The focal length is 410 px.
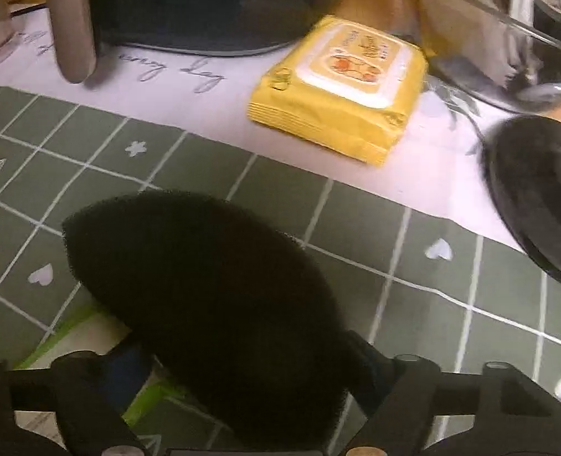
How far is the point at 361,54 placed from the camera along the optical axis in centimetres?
25.4

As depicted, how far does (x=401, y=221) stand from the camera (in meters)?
0.226

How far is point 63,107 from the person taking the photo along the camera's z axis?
271 mm

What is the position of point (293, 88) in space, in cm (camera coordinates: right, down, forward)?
(0.8, -8.1, 23.2)

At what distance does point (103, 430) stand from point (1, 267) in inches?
7.30

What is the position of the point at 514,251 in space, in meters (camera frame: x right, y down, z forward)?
(0.140, 0.013, 0.219)

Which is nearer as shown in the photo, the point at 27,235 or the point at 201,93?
the point at 27,235

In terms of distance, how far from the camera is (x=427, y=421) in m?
0.067

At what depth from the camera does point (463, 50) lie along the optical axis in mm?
261

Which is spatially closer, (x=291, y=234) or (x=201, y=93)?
(x=291, y=234)

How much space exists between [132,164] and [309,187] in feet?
0.354

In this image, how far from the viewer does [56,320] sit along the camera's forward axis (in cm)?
18.2

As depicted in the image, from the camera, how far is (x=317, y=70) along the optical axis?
0.783 feet

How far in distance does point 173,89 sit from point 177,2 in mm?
65

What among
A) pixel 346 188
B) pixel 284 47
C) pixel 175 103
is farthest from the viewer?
pixel 284 47

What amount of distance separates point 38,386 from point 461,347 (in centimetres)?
18.3

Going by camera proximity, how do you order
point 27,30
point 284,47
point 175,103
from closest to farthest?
point 175,103 < point 284,47 < point 27,30

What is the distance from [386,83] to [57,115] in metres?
0.230

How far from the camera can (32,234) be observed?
0.209 m

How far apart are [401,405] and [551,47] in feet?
0.817

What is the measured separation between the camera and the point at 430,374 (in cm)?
8.6

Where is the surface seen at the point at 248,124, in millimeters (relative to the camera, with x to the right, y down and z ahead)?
(-20, -67, 262)
